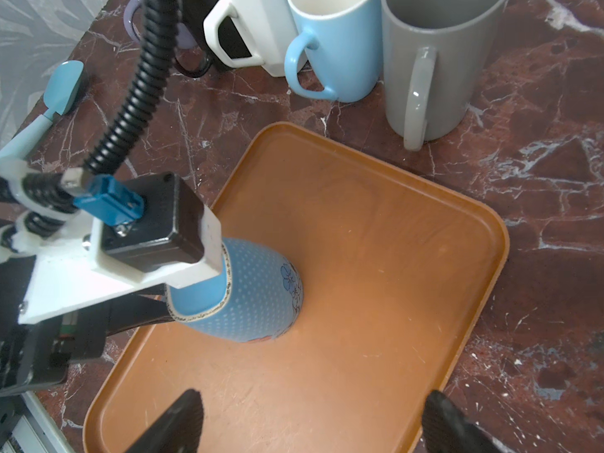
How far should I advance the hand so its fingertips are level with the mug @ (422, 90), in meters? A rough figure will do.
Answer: 0.14
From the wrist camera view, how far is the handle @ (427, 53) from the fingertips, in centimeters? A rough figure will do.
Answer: 20
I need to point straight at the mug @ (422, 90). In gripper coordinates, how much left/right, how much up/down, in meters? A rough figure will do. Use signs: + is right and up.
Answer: 0.08, 0.09
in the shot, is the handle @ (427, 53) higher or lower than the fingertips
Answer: higher
